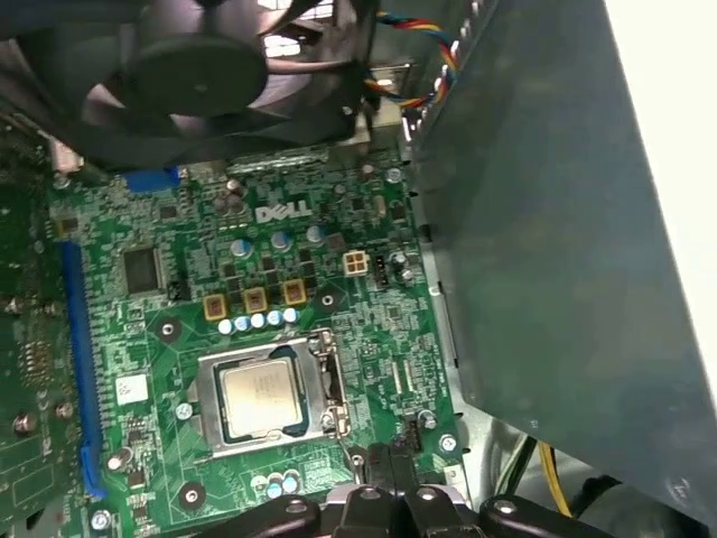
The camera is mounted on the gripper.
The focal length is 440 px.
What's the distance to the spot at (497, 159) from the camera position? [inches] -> ~5.5 inches
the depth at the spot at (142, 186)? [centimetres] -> ~20.6 centimetres
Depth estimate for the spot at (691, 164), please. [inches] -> ~3.2 inches
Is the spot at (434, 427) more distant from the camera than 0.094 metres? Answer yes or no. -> yes
